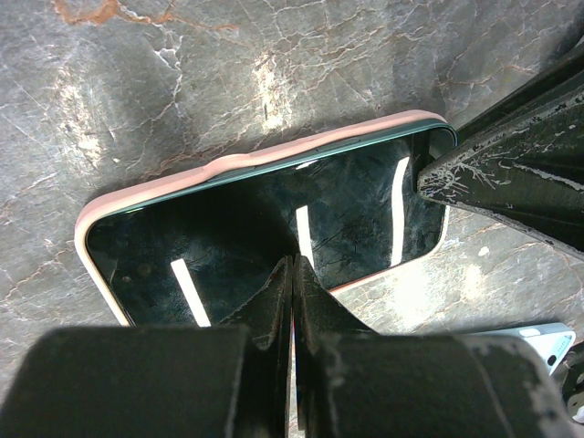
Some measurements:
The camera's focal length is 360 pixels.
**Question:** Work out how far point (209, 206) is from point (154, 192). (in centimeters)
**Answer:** 2 cm.

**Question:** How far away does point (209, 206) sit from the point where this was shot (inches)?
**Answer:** 5 in.

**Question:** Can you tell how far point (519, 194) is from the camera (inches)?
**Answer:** 5 in.

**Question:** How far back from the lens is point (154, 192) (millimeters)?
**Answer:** 121 mm.

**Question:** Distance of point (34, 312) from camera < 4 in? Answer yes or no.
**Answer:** No.

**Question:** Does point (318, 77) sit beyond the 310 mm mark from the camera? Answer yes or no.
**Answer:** No.

